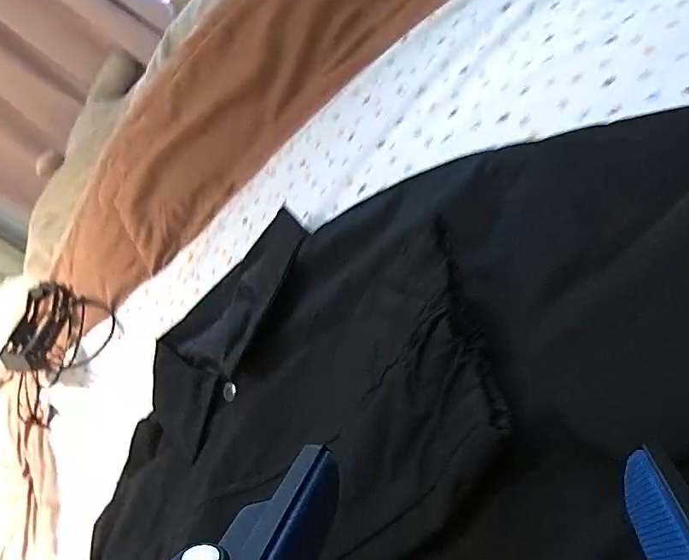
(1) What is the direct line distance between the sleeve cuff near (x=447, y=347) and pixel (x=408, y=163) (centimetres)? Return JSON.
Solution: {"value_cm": 19}
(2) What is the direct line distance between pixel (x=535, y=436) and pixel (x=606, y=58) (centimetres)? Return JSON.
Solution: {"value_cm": 23}
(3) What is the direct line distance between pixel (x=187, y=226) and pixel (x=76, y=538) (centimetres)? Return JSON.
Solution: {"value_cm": 42}
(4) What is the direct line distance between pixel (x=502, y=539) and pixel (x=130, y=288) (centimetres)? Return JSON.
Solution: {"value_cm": 64}
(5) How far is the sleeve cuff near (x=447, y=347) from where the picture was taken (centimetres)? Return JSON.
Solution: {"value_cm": 20}
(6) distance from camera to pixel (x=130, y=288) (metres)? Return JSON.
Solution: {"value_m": 0.68}
